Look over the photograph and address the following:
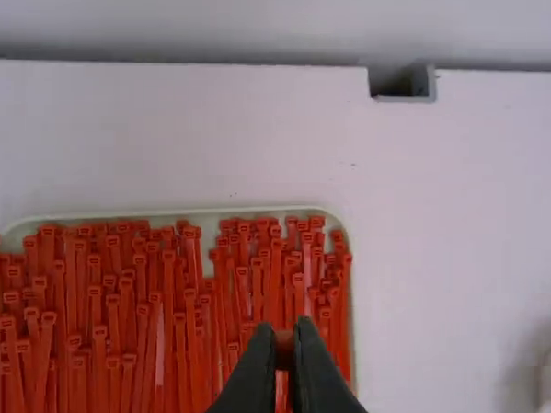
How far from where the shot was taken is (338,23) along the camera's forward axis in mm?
286

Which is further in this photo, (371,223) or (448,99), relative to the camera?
(448,99)

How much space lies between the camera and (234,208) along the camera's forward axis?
0.281 metres

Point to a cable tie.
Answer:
(281,353)

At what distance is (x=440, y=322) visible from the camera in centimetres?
31.5

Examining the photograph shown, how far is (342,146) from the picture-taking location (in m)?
0.311

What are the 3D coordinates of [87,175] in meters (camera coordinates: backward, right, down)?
(-0.274, -0.142, -0.024)

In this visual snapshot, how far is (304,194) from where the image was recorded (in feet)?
0.992

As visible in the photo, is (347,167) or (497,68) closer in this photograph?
(347,167)

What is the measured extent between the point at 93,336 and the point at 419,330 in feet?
0.864

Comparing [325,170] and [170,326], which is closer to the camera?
[170,326]

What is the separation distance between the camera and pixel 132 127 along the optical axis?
0.282 meters

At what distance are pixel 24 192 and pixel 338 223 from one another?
24.0 centimetres

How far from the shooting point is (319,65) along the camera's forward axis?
0.332 meters

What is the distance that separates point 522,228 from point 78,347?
39.5 cm

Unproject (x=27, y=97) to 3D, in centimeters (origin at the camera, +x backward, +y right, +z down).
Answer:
(-27.1, -18.6, -8.2)

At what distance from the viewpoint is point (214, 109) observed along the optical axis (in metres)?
0.295

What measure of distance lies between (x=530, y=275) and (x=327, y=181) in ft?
0.719
